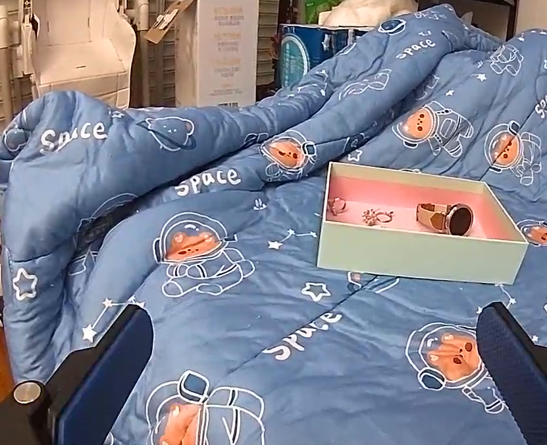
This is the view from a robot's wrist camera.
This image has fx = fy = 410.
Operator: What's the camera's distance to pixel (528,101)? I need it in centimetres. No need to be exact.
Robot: 51
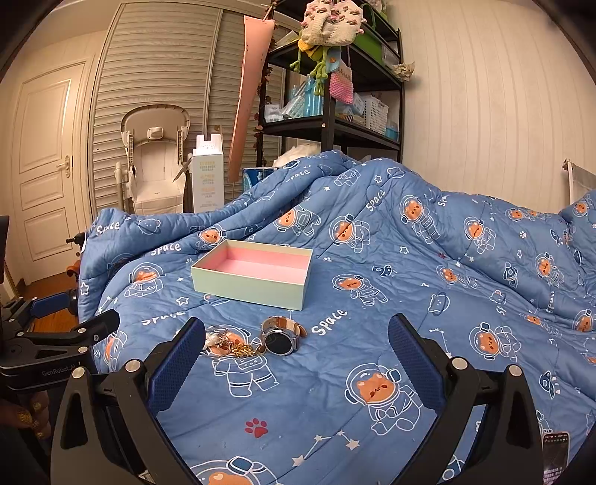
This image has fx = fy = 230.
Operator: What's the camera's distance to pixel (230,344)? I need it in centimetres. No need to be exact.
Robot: 27
